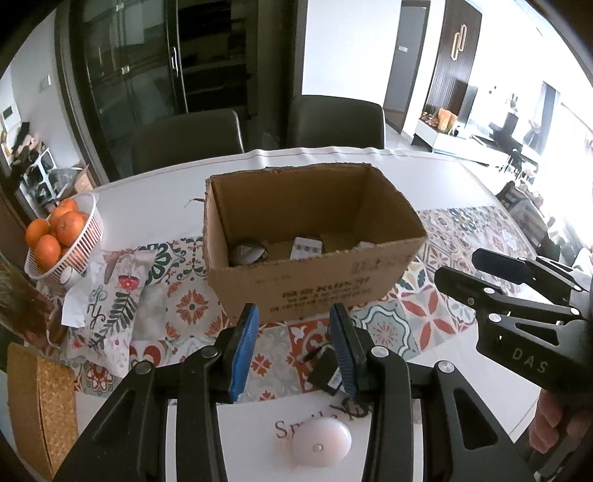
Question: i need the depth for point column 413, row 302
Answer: 0.338 m

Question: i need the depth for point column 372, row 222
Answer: 0.340 m

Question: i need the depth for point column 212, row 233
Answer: 0.240 m

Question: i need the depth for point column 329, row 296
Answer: 0.270 m

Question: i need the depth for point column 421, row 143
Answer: 2.219 m

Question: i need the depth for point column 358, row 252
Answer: 0.203 m

